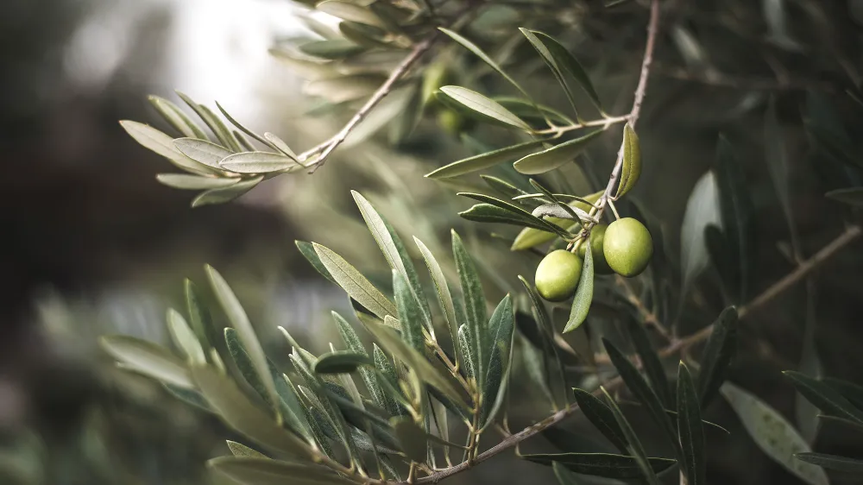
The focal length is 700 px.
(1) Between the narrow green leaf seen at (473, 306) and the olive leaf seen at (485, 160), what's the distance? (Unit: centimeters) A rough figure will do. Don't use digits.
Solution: Six centimetres.
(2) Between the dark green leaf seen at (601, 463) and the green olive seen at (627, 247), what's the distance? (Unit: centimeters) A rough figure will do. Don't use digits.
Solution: Nine centimetres.
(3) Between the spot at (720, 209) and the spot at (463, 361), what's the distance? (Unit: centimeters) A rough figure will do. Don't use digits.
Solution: Eighteen centimetres.
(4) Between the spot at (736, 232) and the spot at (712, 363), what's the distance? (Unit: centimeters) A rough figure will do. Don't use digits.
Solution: Nine centimetres.
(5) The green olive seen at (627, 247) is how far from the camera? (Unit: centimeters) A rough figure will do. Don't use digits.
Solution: Twenty-four centimetres.
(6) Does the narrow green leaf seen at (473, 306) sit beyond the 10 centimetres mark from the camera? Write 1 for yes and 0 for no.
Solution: 1
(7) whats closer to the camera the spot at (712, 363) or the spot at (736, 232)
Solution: The spot at (712, 363).
